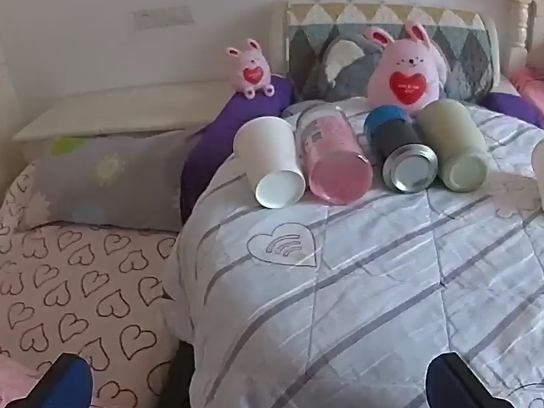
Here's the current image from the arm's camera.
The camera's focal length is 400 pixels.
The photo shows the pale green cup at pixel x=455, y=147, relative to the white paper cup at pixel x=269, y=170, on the right.
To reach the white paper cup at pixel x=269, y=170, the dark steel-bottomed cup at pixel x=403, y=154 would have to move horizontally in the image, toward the left.
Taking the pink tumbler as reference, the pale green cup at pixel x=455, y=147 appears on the right side in the photo.
